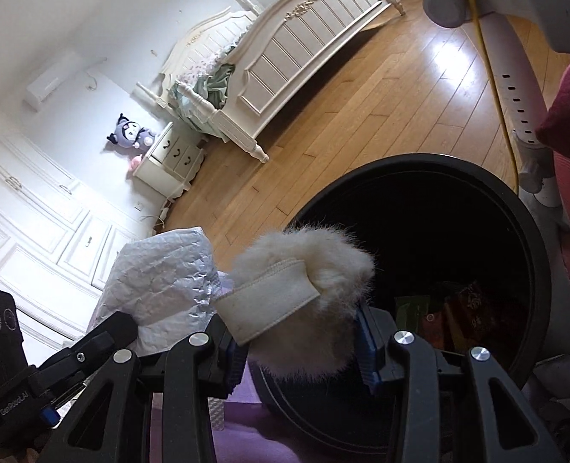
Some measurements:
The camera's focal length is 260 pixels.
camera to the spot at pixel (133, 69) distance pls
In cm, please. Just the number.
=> 250.4
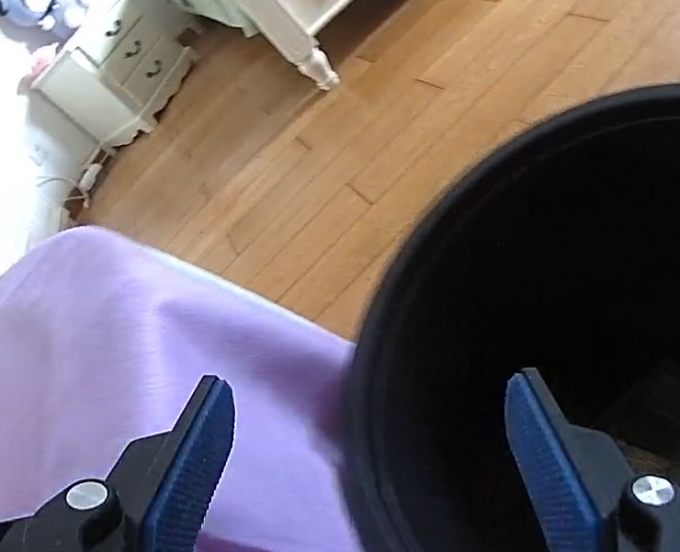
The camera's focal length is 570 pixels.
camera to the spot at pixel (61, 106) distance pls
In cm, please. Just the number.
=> 258.6
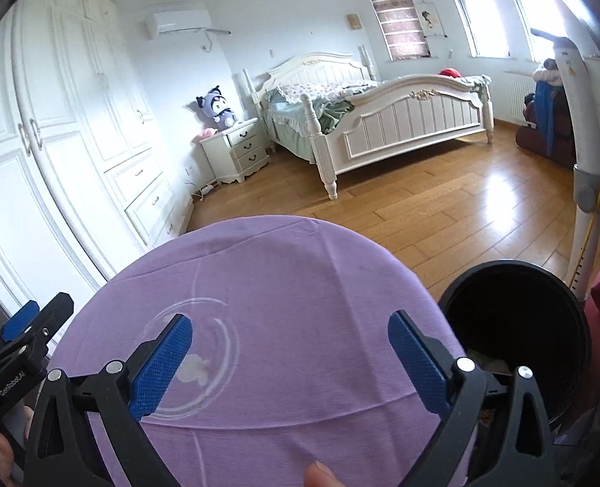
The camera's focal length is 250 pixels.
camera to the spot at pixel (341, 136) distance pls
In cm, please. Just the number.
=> 145.7
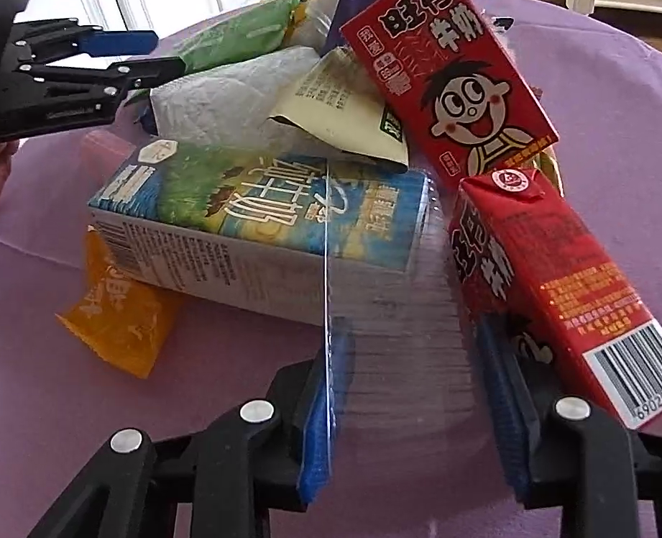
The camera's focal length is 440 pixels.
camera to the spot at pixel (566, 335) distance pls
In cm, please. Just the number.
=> 9.1
